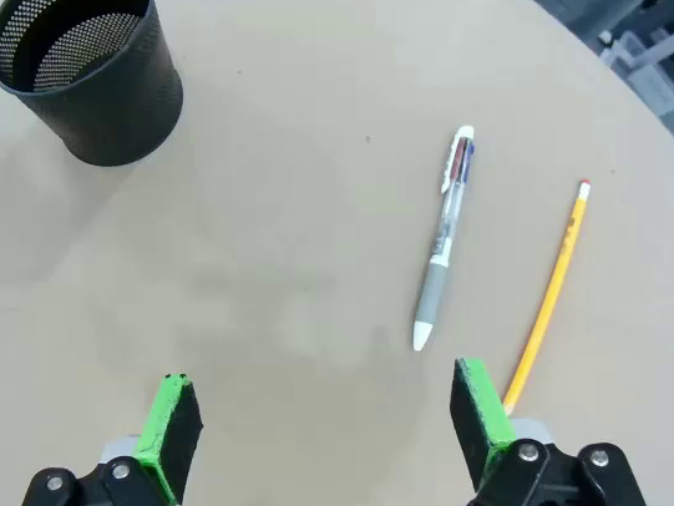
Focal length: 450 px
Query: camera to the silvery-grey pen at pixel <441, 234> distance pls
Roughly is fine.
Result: 10 in.
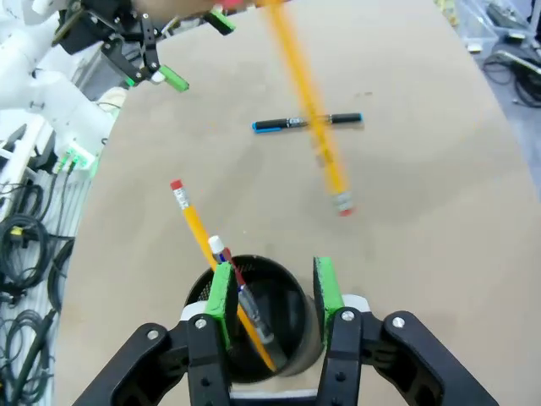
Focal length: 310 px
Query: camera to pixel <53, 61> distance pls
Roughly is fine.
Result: 85 in.
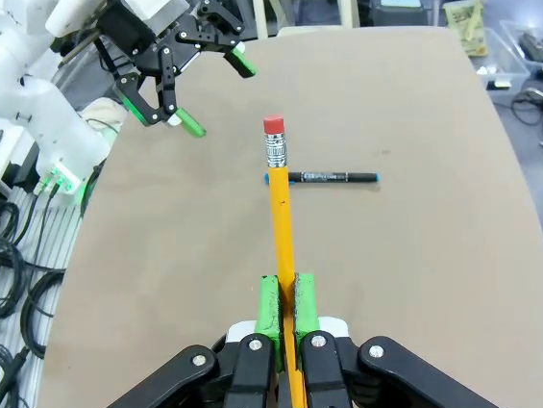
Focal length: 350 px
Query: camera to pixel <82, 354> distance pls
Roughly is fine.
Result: 13 in.
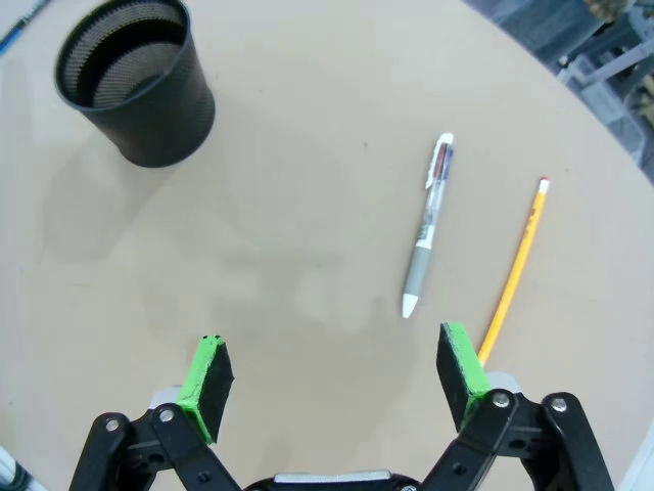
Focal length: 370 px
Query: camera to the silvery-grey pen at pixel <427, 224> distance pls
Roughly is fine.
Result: 10 in.
